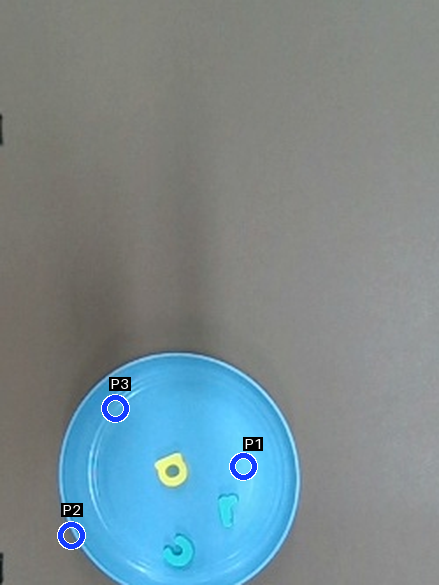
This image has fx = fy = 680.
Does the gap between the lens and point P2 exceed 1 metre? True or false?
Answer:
false
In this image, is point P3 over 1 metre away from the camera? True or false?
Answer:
false
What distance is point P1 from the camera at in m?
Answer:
0.539 metres
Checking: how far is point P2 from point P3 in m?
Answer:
0.117 metres
